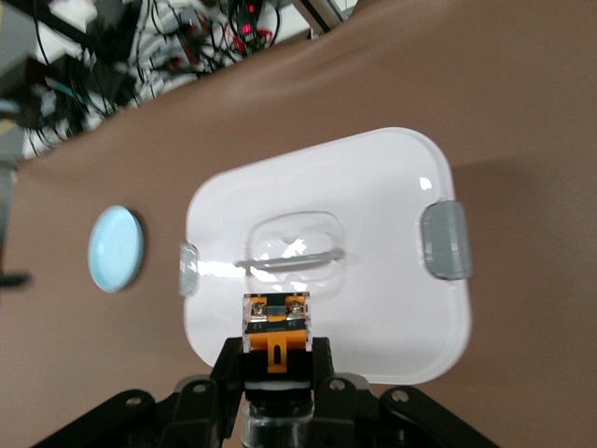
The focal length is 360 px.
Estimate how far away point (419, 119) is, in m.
0.486
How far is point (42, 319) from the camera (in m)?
0.925
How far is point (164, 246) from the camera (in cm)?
71.3
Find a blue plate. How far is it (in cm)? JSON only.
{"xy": [115, 256], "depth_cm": 77.4}
